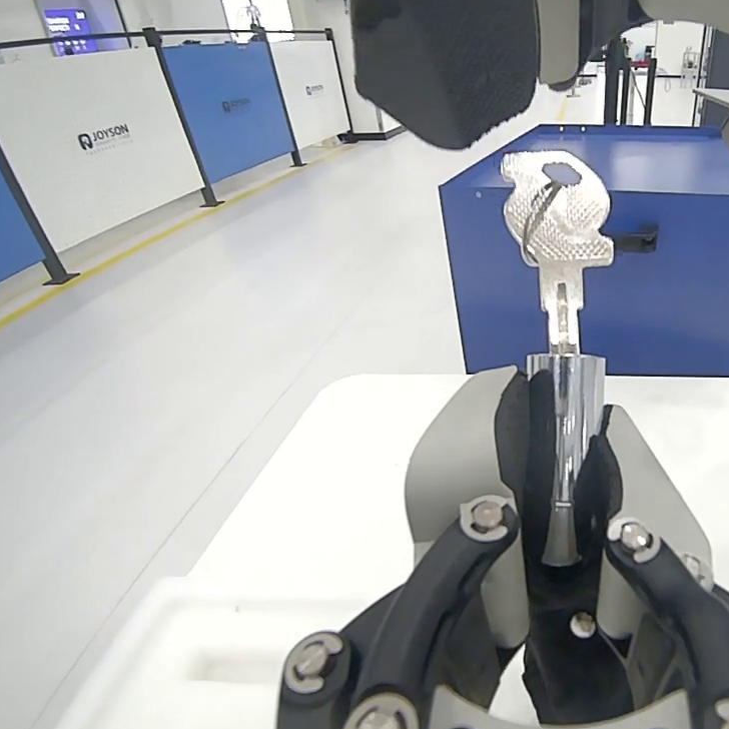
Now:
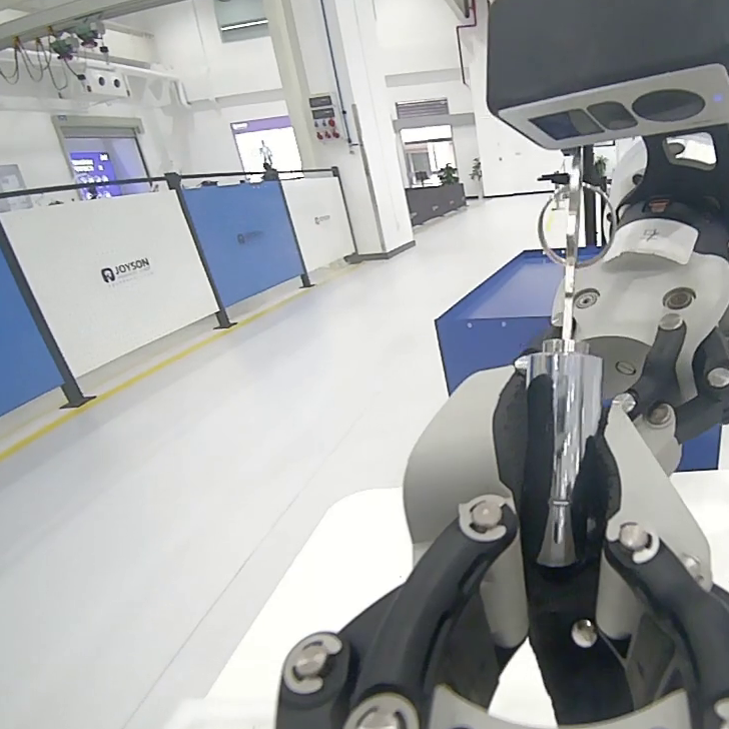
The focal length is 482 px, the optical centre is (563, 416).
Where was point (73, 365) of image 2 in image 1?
[54, 239]
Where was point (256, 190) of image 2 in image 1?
[243, 52]
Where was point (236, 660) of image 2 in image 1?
[221, 539]
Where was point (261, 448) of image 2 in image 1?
[253, 334]
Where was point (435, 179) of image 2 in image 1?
hidden
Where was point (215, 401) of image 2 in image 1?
[204, 283]
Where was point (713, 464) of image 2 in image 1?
out of view
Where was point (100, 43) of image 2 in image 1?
out of view
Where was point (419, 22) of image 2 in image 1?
out of view
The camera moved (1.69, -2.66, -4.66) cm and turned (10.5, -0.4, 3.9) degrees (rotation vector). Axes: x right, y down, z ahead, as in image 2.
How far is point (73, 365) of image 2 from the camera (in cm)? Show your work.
Same point in image 1: (54, 239)
Lens distortion: too large to triangulate
Depth by eye ≈ 272.1 cm
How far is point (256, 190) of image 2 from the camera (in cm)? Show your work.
Same point in image 1: (243, 52)
Lens distortion: too large to triangulate
Depth by eye ≈ 427.1 cm
